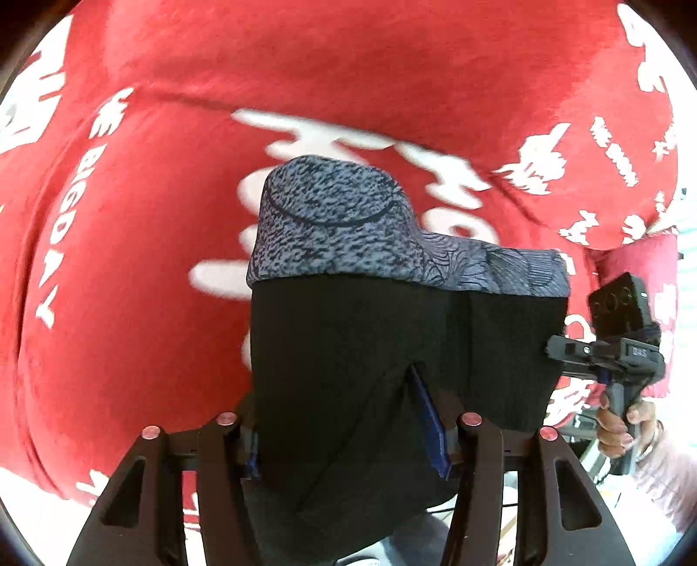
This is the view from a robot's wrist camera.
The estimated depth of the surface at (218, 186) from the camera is 0.200 m.
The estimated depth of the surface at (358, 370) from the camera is 0.120 m.
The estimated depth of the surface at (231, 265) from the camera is 0.191 m.
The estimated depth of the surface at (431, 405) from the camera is 0.092 m.
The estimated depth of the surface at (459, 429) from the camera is 0.076 m.
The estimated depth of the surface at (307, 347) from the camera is 0.113 m.
